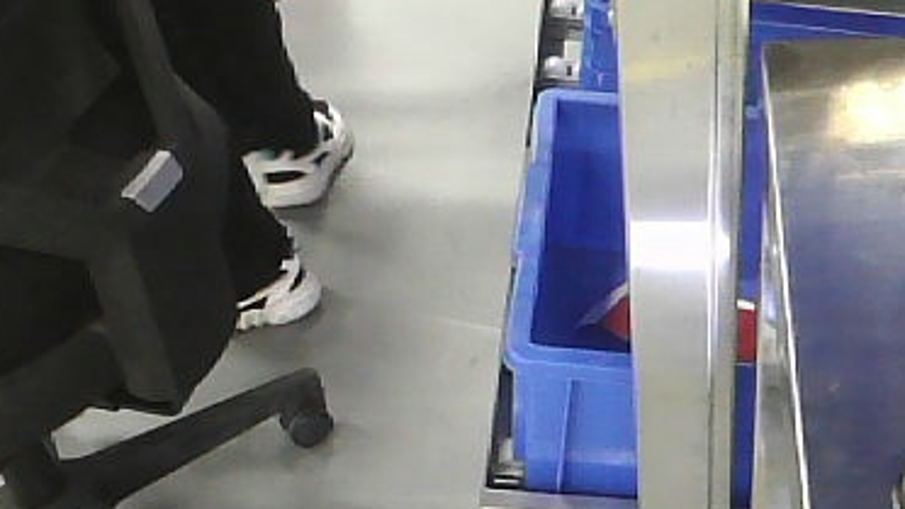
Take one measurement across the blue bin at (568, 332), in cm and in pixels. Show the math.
Actual size ≈ 35.1 cm
Edges: (557, 90), (576, 492)
Size in pixels = √((576 − 557)² + (492 − 90)²) = 402 px
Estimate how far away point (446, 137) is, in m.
1.78
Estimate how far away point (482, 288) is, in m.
1.55
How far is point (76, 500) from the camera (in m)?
1.16
